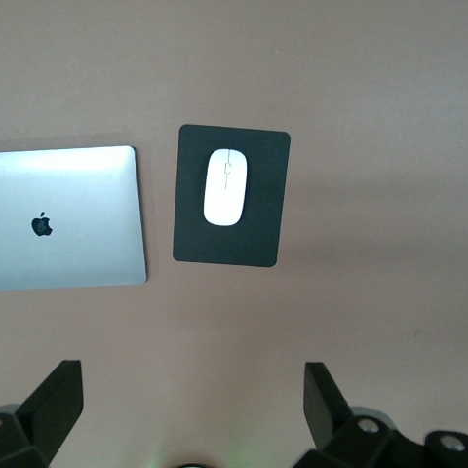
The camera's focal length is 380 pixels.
Q1. What is the forward (approach-axis) distance from the jaw tips to the mouse (cm)? Reply in plain English.
A1. The forward offset of the mouse from the gripper's fingertips along the approach axis is 39.4 centimetres.

Q2. In order to align with the mouse, should the arm translate left or right? Reply in plain English.
A2. From the hand's current position, the mouse is to the right.

Q3. Tell me the up/down offset of the mouse relative to the end effector's line of sight in the wrist image. Answer in cm. Reply in plain English.
A3. In the tool frame, the up-or-down offset from the tool line to the mouse is 12.9 centimetres up.

